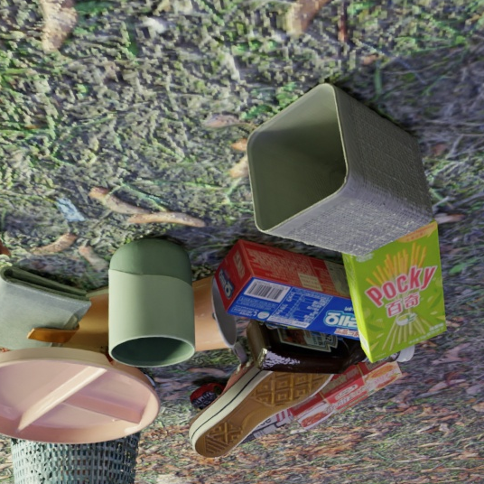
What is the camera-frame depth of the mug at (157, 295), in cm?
81.1
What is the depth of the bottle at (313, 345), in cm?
95.9
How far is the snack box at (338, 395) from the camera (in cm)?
111.0
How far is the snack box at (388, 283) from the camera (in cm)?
80.3
